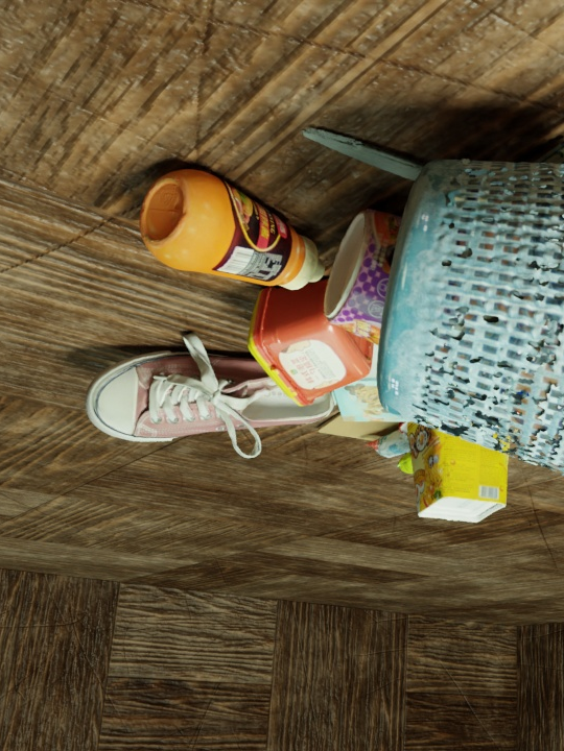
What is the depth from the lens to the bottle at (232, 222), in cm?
66.9
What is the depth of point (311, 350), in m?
0.75
